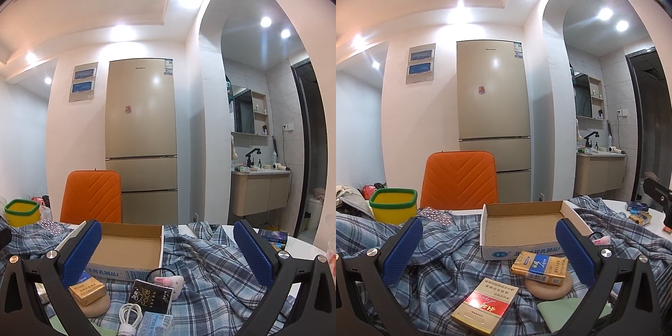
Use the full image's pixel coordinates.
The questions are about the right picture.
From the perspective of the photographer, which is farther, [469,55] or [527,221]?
[469,55]

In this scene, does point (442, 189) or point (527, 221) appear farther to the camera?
point (442, 189)

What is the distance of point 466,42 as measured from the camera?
36.05 inches

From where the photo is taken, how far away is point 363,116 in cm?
207.9

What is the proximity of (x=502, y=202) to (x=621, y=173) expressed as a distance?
146.9 cm

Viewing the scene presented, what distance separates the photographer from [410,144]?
142.3cm

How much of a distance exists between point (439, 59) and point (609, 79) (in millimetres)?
2241

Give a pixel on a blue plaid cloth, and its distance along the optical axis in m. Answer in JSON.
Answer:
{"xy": [442, 261], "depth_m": 0.235}

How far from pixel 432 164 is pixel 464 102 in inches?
21.22

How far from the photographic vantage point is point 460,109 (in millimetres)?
1014

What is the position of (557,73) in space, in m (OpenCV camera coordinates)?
(0.493, -0.836, 1.183)

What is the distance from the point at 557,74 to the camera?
118.5cm

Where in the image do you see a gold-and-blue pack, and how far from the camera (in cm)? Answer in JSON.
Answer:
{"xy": [541, 267], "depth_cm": 20.7}

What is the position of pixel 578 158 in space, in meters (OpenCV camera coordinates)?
(0.732, -0.092, 1.435)

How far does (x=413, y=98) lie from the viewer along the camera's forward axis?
1.343 m

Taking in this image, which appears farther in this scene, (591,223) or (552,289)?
(591,223)

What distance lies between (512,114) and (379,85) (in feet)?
10.800

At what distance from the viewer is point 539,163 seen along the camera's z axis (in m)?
1.595

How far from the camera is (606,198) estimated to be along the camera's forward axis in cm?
196.7
